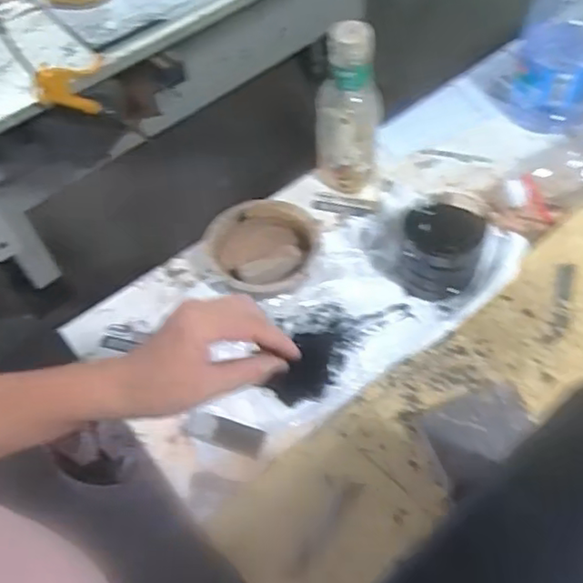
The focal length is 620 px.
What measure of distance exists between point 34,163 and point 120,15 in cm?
47.0

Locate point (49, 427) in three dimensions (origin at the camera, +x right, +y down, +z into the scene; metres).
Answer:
(-0.173, 0.098, 0.448)

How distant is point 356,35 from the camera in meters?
0.659

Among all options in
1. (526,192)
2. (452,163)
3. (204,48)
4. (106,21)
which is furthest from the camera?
(204,48)

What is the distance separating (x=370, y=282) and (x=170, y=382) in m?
0.345

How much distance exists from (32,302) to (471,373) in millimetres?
1712

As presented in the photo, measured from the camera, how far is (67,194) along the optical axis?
2051 millimetres

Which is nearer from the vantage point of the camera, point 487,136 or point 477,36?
point 487,136

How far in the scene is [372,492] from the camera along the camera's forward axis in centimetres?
56.8

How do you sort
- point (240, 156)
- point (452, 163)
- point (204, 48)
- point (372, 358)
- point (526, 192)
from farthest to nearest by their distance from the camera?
point (240, 156) → point (204, 48) → point (452, 163) → point (526, 192) → point (372, 358)

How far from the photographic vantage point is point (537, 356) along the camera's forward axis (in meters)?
0.636

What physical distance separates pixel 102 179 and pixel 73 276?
33.8cm

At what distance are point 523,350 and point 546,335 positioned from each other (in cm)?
3.2

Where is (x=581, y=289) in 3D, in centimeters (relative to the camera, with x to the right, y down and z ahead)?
(31.8, -0.2, 68.2)

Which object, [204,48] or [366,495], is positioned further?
[204,48]

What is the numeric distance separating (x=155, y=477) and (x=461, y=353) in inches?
29.72

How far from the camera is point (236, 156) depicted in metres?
2.215

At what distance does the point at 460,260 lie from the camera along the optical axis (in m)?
0.634

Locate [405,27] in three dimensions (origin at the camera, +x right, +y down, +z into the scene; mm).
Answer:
(341, -792, 1878)

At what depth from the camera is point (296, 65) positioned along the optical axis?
7.669 feet

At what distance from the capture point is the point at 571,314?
0.663 meters

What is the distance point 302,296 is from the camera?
709mm

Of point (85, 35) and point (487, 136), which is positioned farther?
point (85, 35)
